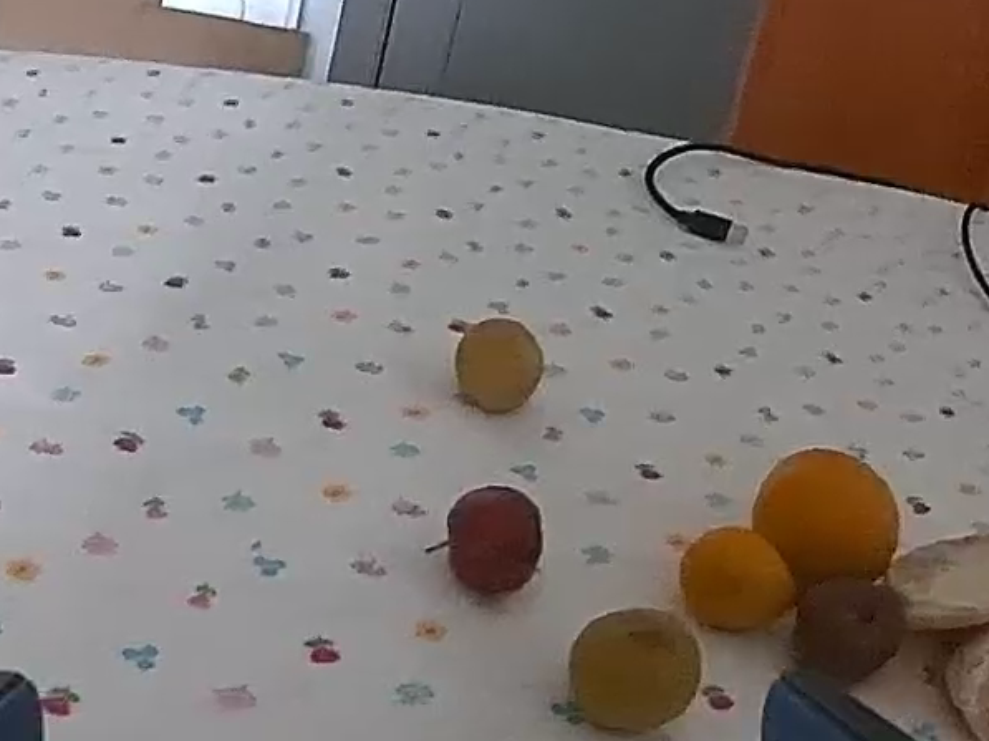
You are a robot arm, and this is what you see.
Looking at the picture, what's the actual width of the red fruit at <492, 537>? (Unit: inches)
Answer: 0.9 inches
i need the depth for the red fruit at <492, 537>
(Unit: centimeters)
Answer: 26.9 centimeters
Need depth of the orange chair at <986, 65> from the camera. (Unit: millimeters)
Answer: 794 millimeters
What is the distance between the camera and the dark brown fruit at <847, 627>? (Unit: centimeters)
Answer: 26.4 centimeters
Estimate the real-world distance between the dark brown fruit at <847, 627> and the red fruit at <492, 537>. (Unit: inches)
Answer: 3.3 inches
